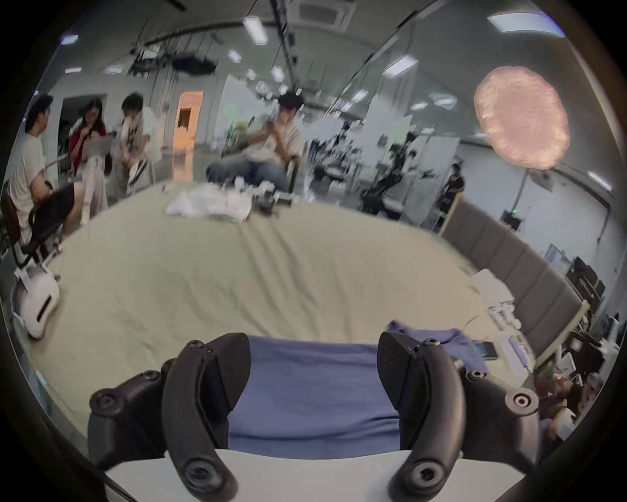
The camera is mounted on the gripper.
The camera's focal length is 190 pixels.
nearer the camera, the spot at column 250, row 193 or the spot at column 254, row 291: The spot at column 254, row 291.
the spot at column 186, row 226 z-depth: 51 cm.
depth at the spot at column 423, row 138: 291 cm.
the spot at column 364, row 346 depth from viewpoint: 33 cm.
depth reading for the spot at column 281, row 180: 115 cm.
